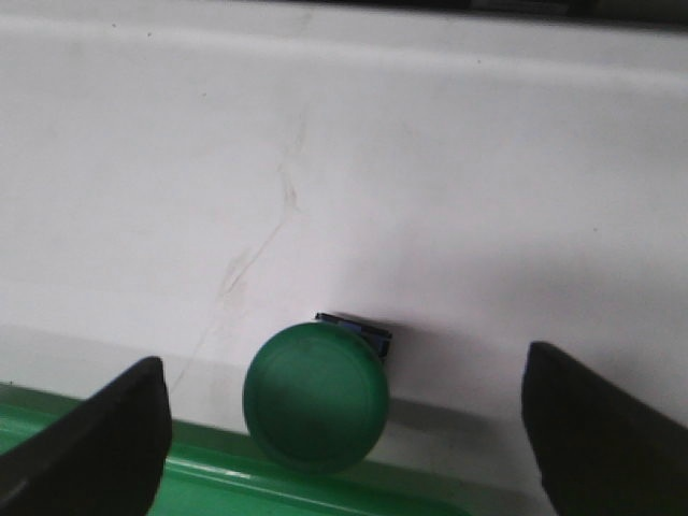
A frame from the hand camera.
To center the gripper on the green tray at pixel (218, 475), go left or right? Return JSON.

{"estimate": "left"}

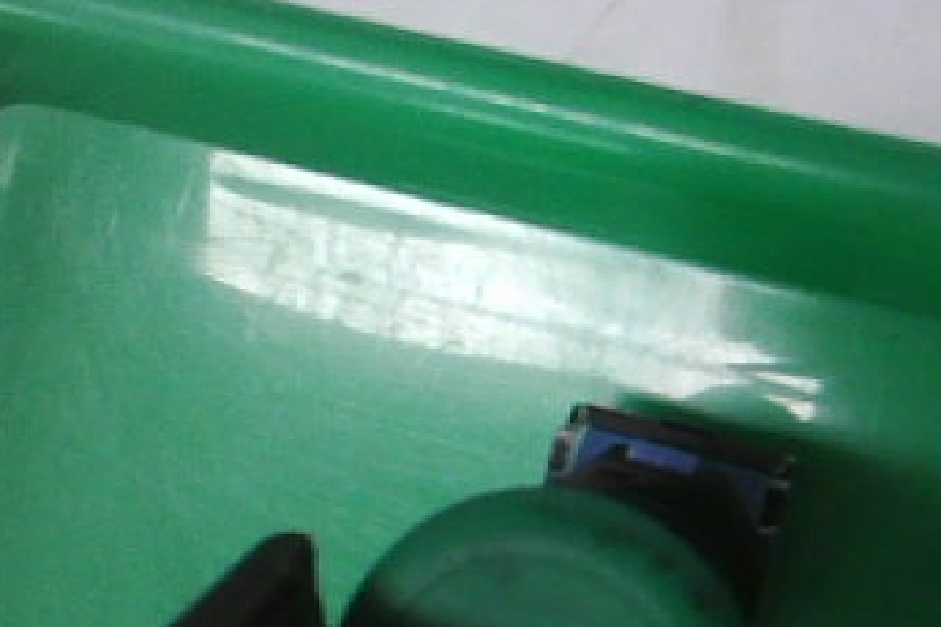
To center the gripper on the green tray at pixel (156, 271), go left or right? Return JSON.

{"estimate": "left"}

